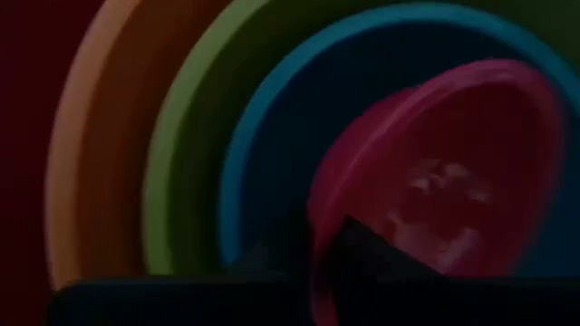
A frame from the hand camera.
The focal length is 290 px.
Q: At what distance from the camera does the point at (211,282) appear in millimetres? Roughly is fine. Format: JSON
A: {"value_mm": 35}
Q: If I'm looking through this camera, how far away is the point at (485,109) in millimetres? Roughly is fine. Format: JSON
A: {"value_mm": 121}
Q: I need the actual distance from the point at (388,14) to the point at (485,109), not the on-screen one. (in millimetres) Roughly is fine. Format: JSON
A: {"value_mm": 57}
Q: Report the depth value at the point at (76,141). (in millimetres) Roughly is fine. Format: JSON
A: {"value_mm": 92}
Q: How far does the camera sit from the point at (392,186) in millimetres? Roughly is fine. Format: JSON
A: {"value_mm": 130}
